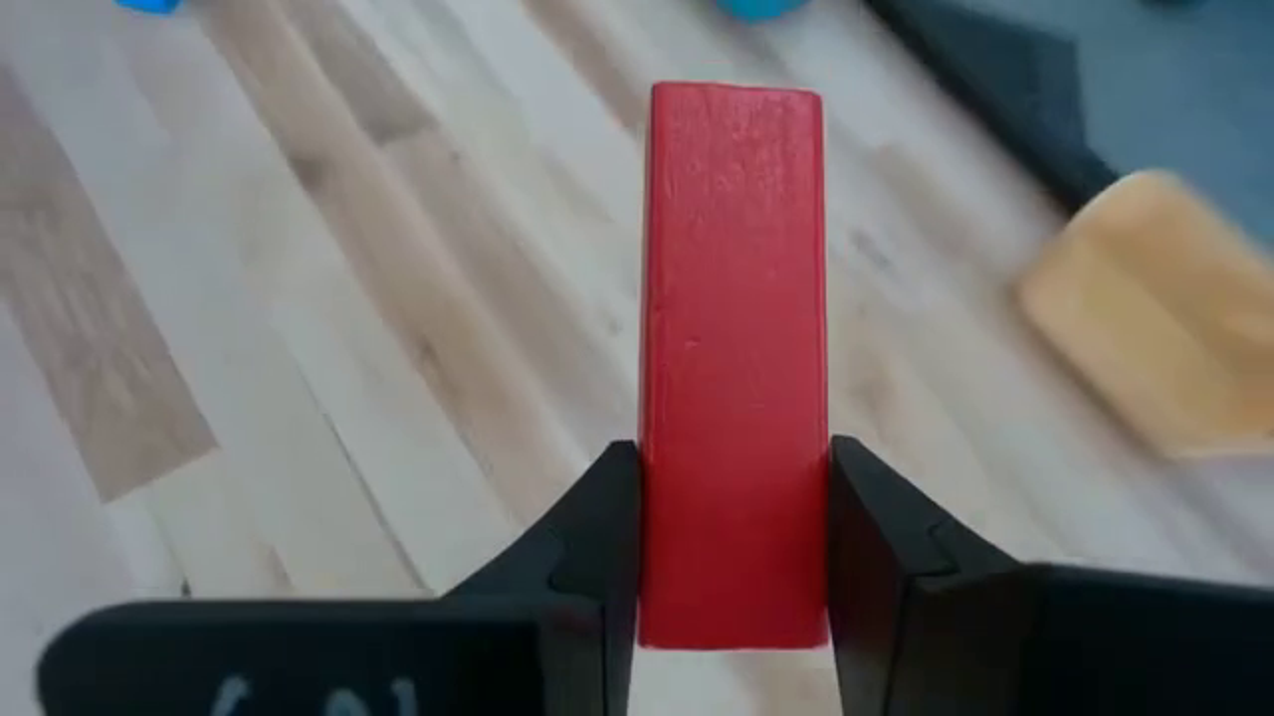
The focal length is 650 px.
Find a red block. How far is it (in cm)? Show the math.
Pixel: (731, 321)
Edges: (732, 647), (737, 89)
Size in the image = sqrt((737 - 732)^2 + (647 - 89)^2) = 558 px
Physical size ≈ 8.6 cm
Depth = focal length * physical size / size in the image = 650 * 8.6 / 558 = 10.0 cm
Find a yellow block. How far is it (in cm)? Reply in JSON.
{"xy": [1147, 287], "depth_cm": 39.2}
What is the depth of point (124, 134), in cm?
32.6
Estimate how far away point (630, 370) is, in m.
0.326
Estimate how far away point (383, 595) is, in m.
0.263
